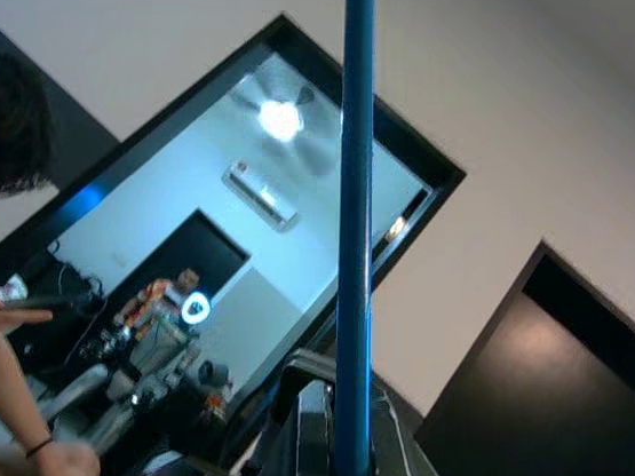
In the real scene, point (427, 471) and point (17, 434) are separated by 0.952m, point to point.
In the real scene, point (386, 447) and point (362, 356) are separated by 0.015m, point to point.
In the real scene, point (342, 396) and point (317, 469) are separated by 0.011m, point to point.
